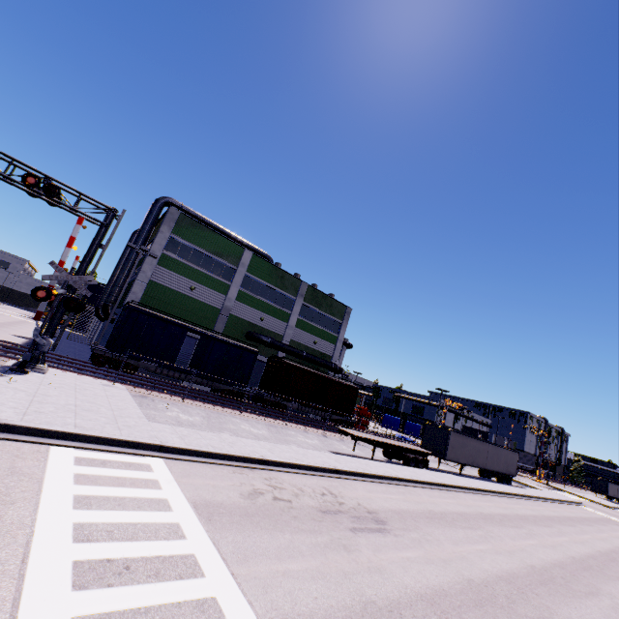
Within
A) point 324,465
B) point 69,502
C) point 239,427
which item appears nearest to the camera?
point 69,502

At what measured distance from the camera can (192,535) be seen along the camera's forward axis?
6.08 m

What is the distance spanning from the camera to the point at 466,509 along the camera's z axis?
1597cm

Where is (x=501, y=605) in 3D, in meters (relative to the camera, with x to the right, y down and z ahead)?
(4.44, 6.86, 7.16)

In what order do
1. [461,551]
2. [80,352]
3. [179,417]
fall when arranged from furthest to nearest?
[80,352], [179,417], [461,551]

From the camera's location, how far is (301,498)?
9.96m

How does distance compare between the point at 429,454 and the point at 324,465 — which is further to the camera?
the point at 429,454

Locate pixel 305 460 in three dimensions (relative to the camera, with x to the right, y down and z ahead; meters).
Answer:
(-0.20, 6.88, 14.07)

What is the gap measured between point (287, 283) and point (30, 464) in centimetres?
3036

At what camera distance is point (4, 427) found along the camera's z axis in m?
7.81

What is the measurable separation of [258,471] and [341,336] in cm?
3036

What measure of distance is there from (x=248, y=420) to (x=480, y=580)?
15947 mm

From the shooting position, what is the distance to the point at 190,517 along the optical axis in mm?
6688

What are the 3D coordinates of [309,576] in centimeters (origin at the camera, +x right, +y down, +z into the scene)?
(-1, 513, 593)

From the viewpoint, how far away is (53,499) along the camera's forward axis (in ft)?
19.1

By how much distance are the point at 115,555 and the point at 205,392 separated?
23.8 meters

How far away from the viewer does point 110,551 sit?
16.2ft

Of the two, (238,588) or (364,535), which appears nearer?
(238,588)

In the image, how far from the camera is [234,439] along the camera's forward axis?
13844 mm

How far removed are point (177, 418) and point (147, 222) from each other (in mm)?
19438

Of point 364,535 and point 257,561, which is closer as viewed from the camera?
point 257,561

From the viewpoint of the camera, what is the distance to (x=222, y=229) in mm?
32344

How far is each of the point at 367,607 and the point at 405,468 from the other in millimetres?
17408
